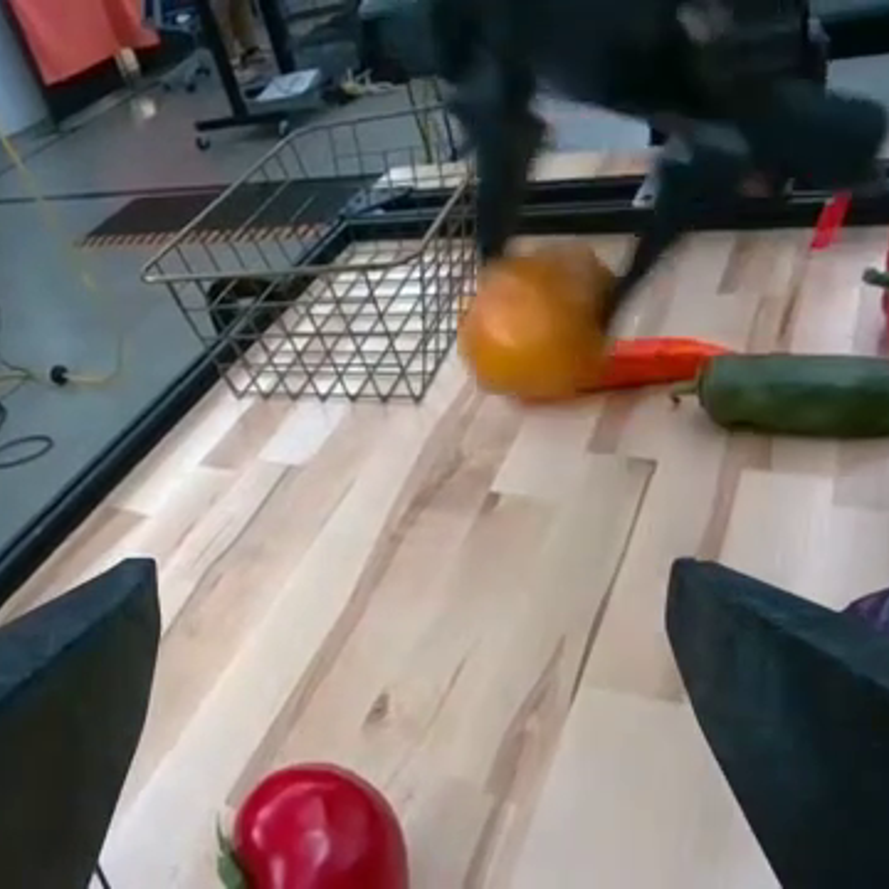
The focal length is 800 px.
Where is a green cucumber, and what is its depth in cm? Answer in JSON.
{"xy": [828, 396], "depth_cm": 42.4}
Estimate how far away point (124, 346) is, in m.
2.774
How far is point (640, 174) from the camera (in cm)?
72.9
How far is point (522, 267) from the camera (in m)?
0.328
